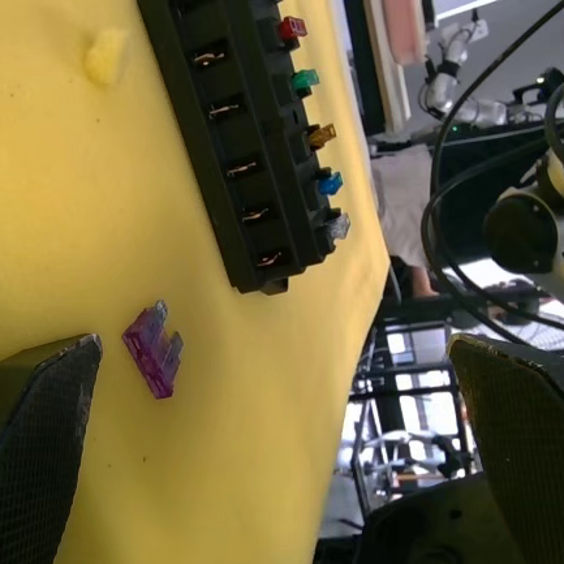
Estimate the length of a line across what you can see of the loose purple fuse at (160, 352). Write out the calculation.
Physical size ≈ 1.7 cm
Opposite edges: (140, 314), (174, 378)
Apparent size = √((174 − 140)² + (378 − 314)²) = 72 px
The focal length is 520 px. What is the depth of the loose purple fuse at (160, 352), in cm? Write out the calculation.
Depth = focal length × physical size / apparent size = 520 × 1.7 / 72 = 12.3 cm
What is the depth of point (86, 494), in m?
0.091
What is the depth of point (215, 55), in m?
0.155
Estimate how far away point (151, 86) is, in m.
0.150
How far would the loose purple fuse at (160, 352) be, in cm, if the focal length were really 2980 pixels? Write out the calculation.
Depth = focal length × physical size / apparent size = 2980 × 1.7 / 72 = 70.4 cm
